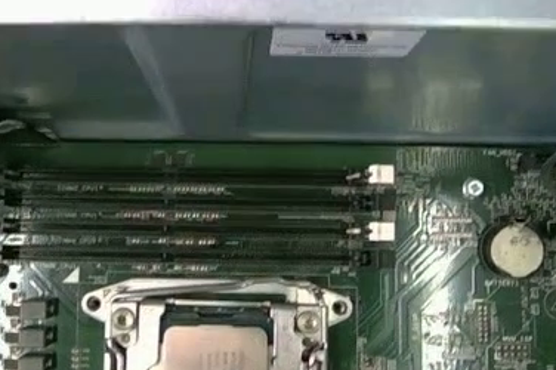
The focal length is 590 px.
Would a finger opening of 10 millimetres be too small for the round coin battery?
Yes
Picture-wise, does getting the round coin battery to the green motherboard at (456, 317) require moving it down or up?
down
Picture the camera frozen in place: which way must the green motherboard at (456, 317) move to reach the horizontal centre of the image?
left
